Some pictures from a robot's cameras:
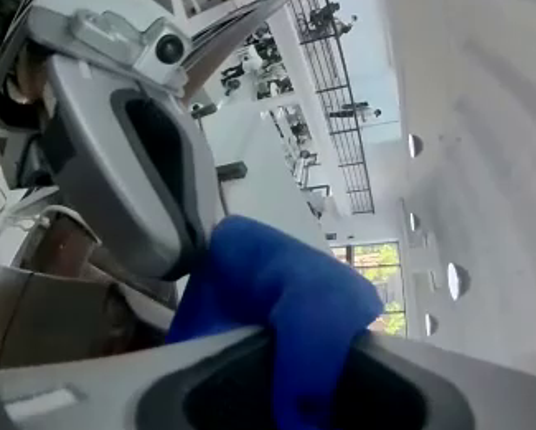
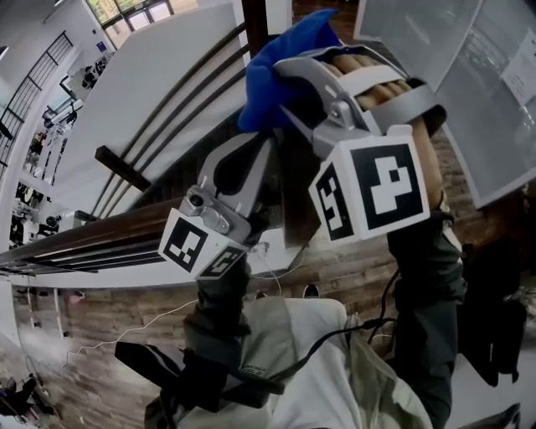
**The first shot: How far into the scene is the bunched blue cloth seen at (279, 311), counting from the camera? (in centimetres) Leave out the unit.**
9.4

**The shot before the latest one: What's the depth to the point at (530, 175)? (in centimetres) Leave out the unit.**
178.1

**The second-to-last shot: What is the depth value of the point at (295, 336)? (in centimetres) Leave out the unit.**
9.0

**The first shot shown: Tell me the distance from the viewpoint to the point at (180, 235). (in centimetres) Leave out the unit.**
9.5

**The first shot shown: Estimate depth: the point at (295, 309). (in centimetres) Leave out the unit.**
9.1

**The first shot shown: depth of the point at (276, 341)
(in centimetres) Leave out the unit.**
9.3

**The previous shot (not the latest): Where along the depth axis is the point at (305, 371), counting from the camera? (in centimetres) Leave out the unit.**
8.9

